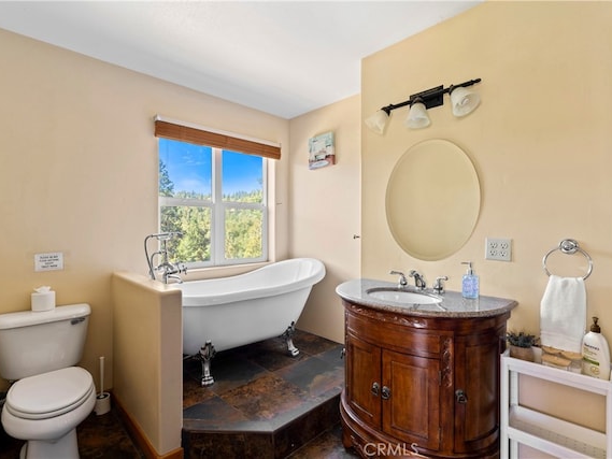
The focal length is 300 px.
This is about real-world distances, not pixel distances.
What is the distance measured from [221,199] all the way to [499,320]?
247 cm

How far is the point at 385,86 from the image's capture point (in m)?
2.16

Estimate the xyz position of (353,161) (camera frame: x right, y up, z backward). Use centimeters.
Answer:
(44, 63, -285)

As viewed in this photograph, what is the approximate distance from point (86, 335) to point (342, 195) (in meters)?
2.34

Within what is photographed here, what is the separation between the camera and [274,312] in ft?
8.04

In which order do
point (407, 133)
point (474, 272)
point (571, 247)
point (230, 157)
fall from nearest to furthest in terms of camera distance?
point (571, 247) < point (474, 272) < point (407, 133) < point (230, 157)

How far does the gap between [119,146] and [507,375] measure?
9.27 ft

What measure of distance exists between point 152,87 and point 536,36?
8.48ft

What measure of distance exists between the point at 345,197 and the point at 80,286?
2251 mm

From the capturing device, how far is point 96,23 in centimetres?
181

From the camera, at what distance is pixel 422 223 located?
2.04 m

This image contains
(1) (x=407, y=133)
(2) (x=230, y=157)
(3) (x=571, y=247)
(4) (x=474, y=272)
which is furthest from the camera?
(2) (x=230, y=157)

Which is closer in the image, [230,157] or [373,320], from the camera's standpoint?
[373,320]

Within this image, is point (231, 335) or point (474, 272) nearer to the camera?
point (474, 272)

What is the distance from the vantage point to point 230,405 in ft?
6.14

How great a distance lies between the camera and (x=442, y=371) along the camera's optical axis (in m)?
1.40

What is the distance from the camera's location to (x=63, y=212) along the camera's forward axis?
2053mm

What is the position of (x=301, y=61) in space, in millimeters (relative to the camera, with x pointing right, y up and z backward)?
(-33, 1256, -2271)

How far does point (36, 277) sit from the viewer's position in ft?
6.42

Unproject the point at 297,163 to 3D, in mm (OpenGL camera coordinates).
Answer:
(-98, 734, -3393)

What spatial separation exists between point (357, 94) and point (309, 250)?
1.61 m

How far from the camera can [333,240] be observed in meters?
3.02

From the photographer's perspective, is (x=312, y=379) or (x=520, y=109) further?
(x=312, y=379)
